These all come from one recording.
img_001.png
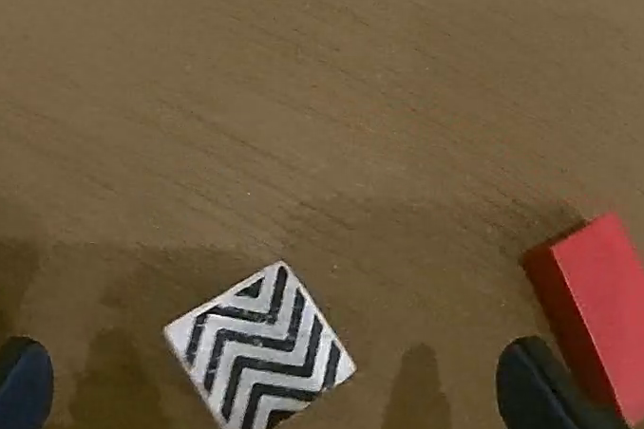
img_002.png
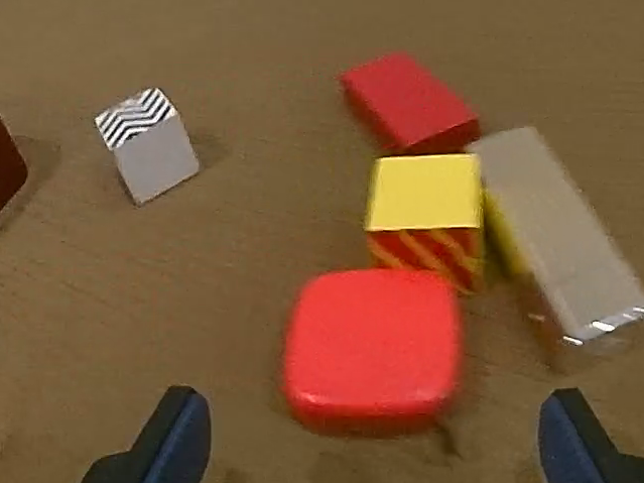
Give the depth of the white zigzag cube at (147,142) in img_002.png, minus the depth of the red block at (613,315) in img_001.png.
8.1 centimeters.

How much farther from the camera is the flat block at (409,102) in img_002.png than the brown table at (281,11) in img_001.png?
4.8 centimeters.

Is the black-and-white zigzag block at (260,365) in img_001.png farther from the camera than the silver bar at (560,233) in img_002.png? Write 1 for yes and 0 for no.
0

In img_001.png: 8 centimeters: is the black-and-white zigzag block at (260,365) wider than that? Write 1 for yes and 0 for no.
0

